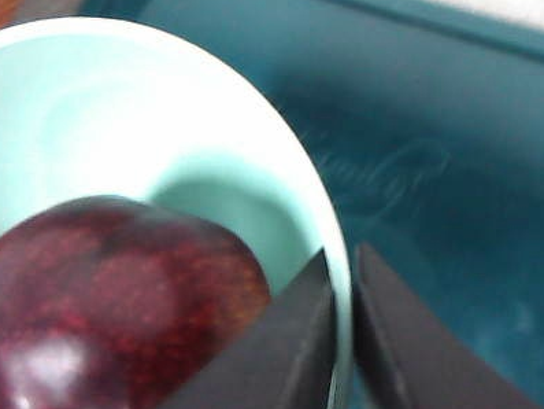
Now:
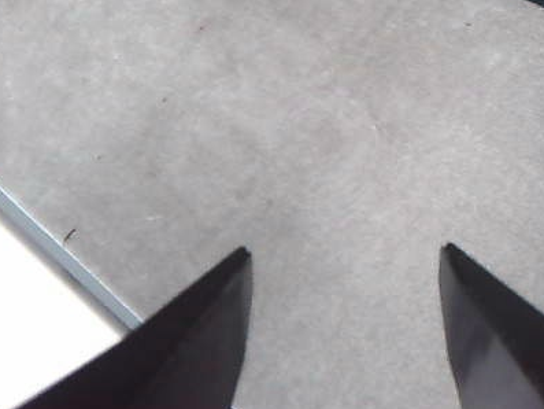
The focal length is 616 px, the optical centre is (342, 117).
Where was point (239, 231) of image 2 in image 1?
out of view
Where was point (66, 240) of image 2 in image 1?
out of view
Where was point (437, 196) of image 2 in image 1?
out of view
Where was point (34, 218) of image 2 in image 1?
out of view
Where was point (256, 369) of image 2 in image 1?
out of view
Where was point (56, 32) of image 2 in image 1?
out of view
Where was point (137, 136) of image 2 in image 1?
out of view
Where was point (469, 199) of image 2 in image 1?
out of view
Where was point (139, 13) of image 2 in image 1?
out of view
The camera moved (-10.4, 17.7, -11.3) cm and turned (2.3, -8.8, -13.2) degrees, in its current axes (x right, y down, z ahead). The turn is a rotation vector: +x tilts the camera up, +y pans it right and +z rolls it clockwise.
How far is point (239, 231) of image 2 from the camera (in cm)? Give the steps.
Match in image 1: out of view, so can't triangulate
Depth: about 32.2 cm
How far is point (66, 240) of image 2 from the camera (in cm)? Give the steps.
Match in image 1: out of view, so can't triangulate
Depth: about 34.5 cm
